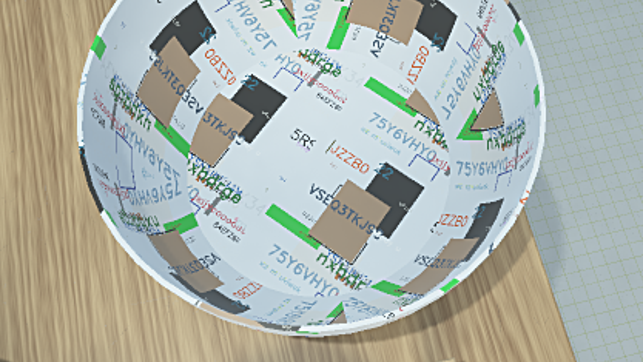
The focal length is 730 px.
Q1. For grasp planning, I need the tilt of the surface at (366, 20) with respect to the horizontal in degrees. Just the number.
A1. 63

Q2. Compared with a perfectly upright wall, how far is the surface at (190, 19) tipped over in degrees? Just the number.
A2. 15

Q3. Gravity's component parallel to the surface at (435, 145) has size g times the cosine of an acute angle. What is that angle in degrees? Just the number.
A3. 90

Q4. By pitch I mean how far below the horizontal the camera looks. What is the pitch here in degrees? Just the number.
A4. 72

